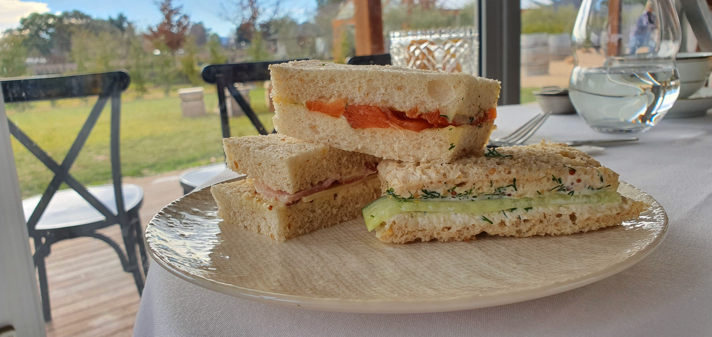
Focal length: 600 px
Q: If you measured from the camera, would the white bread slice at pixel (506, 222) or the slice of ham at pixel (315, 189) be closer?
(A) the slice of ham (B) the white bread slice
A: B
Q: Measure longest side of the white bread slice at pixel (506, 222).
(A) 7.4 cm (B) 10.4 cm
A: B
Q: Please determine how far apart the white bread slice at pixel (506, 222) and the cucumber slice at pixel (474, 206) are. Report lengths in cm.
A: 1.4 cm.
